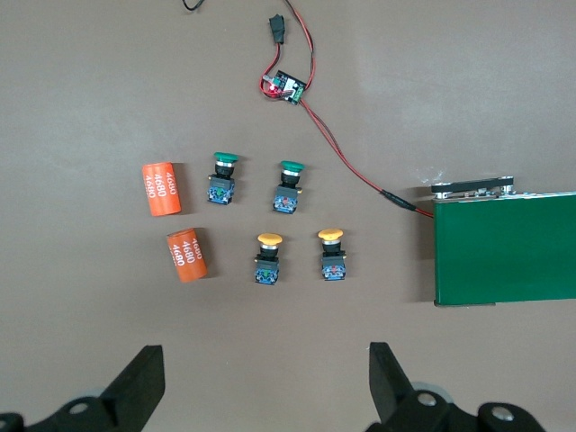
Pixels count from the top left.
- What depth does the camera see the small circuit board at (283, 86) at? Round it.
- 53 centimeters
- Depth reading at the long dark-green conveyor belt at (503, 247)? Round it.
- 48 centimeters
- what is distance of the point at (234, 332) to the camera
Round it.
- 61 centimeters
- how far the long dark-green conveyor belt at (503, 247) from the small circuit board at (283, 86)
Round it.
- 39 centimeters
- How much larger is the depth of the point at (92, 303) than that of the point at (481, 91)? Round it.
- 11 centimeters
